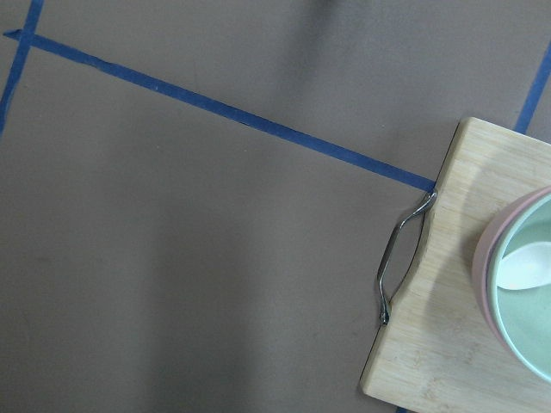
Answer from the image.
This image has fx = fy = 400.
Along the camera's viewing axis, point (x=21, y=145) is 33 cm out.
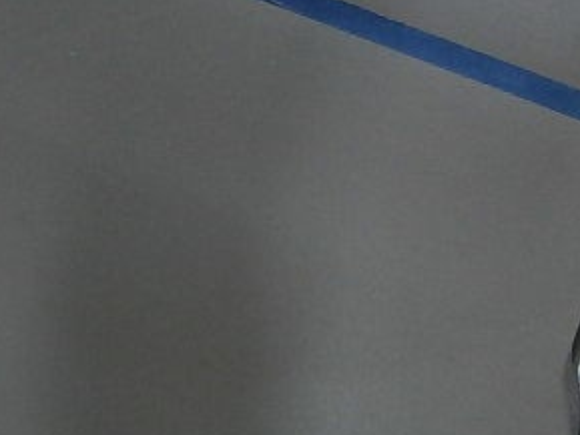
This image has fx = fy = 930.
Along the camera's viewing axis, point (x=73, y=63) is 33 cm out.
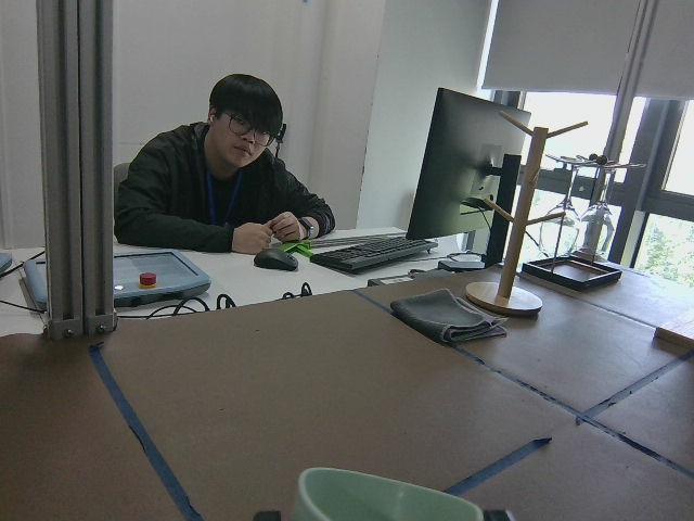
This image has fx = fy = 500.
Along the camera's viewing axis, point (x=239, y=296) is 100 cm out.
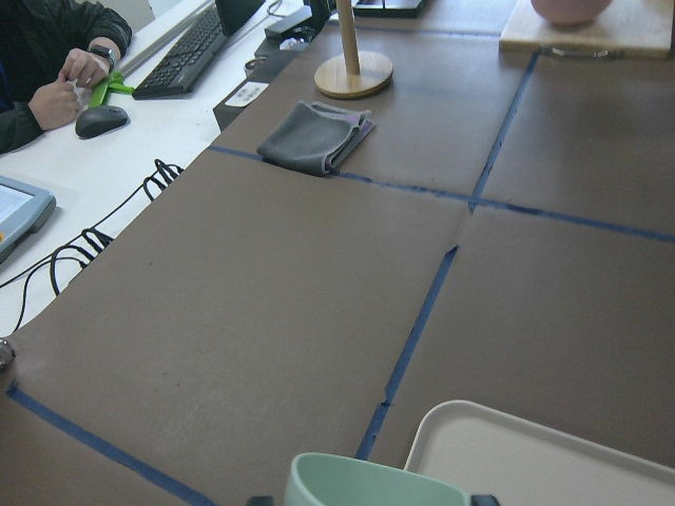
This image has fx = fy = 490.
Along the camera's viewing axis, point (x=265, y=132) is 73 cm out.
